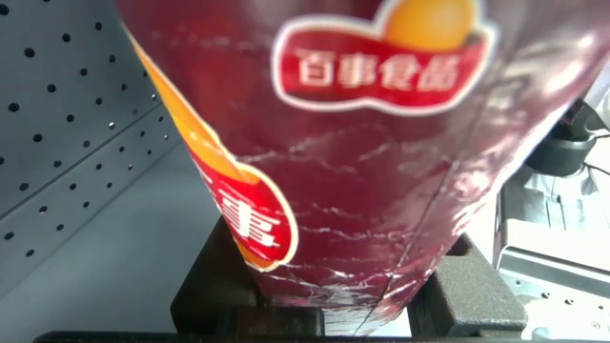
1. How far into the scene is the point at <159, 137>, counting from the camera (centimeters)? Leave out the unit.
29.8
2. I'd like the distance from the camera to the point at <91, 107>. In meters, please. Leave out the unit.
0.226
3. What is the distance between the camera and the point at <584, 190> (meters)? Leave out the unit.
0.487
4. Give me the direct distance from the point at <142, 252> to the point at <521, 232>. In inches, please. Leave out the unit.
18.9
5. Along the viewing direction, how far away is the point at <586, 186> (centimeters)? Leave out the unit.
49.3
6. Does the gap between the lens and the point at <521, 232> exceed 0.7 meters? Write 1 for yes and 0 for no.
0
